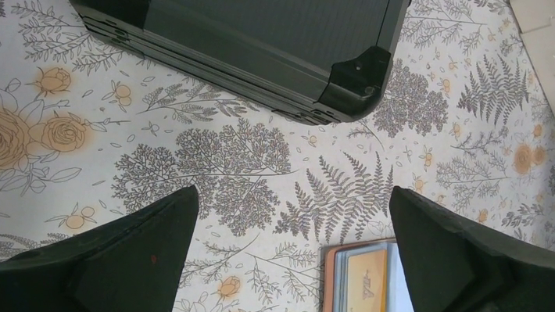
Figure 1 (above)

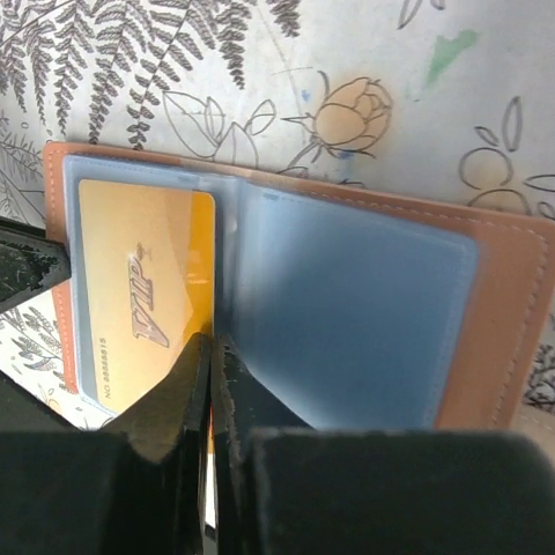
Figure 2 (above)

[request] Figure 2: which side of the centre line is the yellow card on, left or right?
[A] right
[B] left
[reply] B
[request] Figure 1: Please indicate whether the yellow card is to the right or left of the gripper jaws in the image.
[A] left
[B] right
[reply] B
